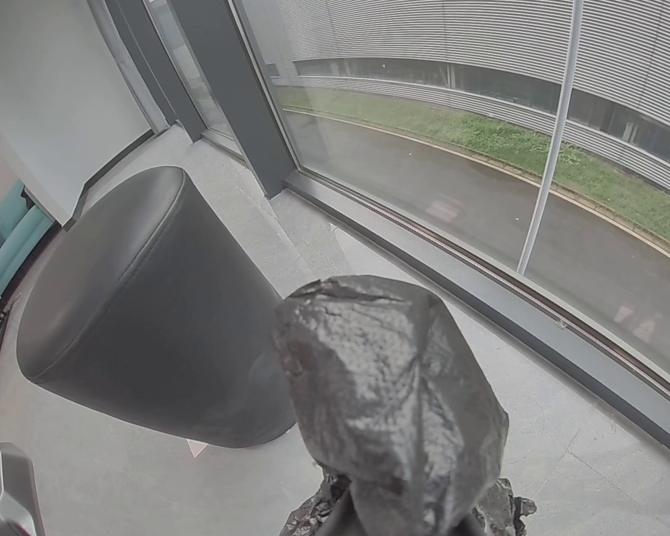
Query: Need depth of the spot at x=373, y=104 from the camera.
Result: 55.3 centimetres
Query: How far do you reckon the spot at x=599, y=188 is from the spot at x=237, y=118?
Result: 94.0 centimetres
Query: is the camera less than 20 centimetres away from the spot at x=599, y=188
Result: no
